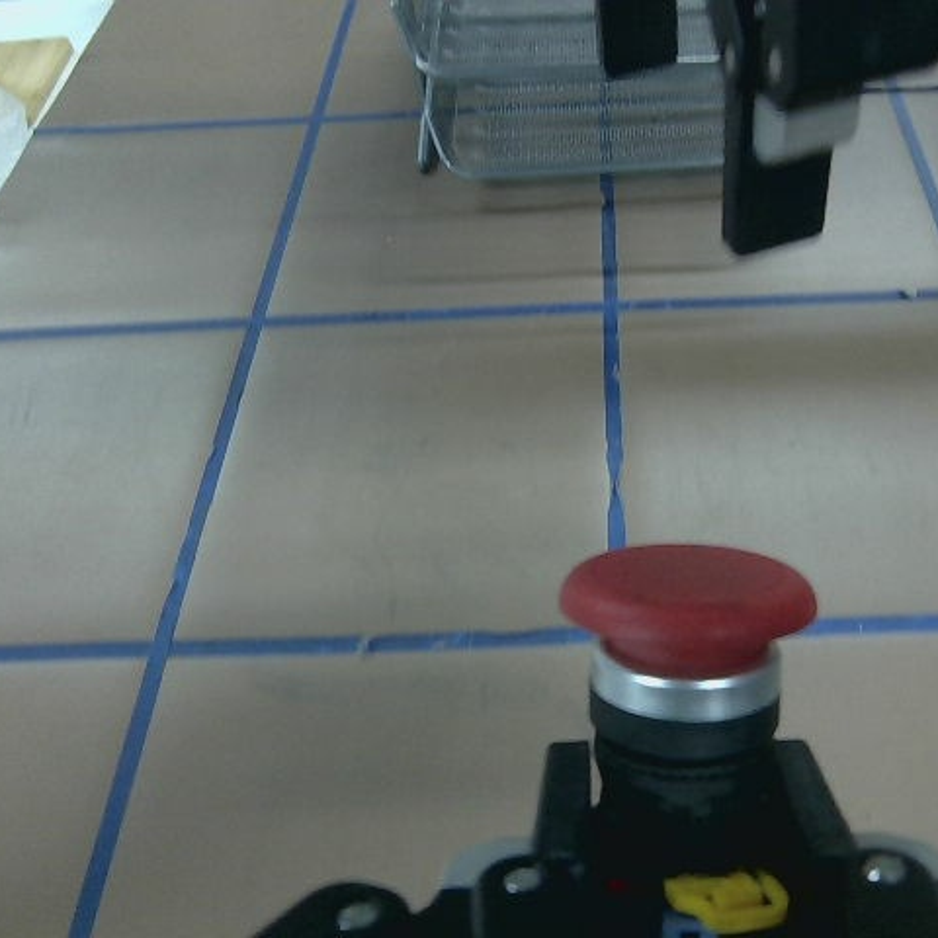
What's the range from the camera to the red cap, in meters? Answer in JSON.
Answer:
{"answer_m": 0.126}
Quick question, how long is the red cap, in meters? Answer in JSON.
Answer:
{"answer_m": 0.037}
